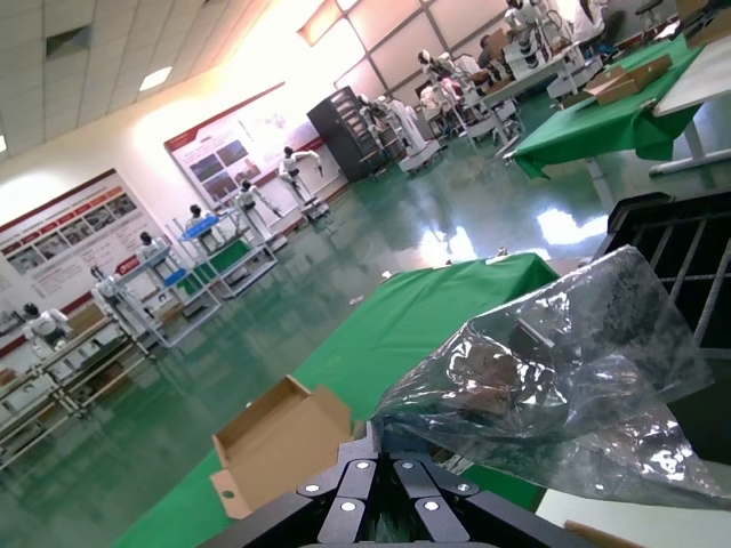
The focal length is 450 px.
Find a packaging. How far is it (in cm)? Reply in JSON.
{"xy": [282, 442], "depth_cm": 97.2}
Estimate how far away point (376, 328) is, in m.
1.252
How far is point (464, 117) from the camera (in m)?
6.760
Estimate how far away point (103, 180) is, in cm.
727.9
